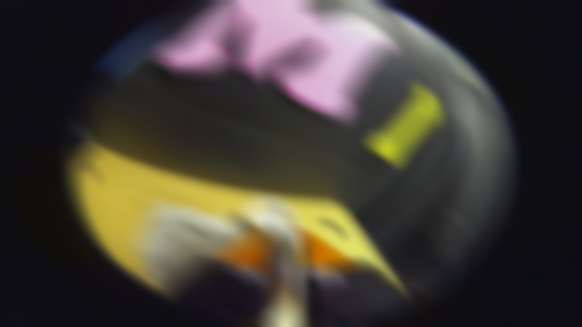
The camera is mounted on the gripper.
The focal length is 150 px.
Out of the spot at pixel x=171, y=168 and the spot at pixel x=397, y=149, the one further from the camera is the spot at pixel x=397, y=149.
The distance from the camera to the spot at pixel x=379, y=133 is 30 cm.
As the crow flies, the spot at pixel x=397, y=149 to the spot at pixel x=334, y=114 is 29 cm.
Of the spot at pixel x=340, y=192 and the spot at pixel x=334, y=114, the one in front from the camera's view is the spot at pixel x=334, y=114.
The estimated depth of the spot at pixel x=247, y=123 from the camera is 23 cm.
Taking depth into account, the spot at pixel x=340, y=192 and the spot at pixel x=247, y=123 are 40 cm apart.
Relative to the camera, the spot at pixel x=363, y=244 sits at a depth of 43 cm.
